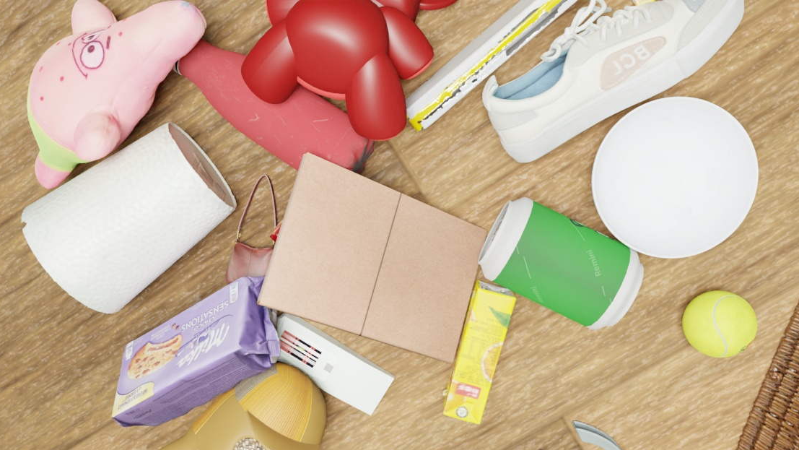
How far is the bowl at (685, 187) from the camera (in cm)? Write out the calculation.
Edge pixels: (590, 177), (758, 177)
Actual size across the line of sight ≈ 16.0 cm
Apparent size = 758 - 590 = 168 px
Focal length ≈ 660 px
Distance from the camera = focal length · actual size / apparent size = 660 · 16.0 / 168 = 62.9 cm
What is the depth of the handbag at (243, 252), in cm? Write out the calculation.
Edge pixels: (265, 174), (238, 278)
Actual size across the line of sight ≈ 11.4 cm
Apparent size = √((265 - 238)² + (278 - 174)²) = 107 px
Distance from the camera = focal length · actual size / apparent size = 660 · 11.4 / 107 = 70.3 cm
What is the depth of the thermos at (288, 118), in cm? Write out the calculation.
Edge pixels: (188, 53), (362, 169)
Actual size across the line of sight ≈ 20.8 cm
Apparent size = √((362 - 188)² + (169 - 53)²) = 209 px
Distance from the camera = focal length · actual size / apparent size = 660 · 20.8 / 209 = 65.7 cm
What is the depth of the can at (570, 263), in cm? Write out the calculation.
Edge pixels: (490, 229), (635, 298)
Actual size across the line of sight ≈ 15.6 cm
Apparent size = √((635 - 490)² + (298 - 229)²) = 161 px
Distance from the camera = focal length · actual size / apparent size = 660 · 15.6 / 161 = 64.0 cm
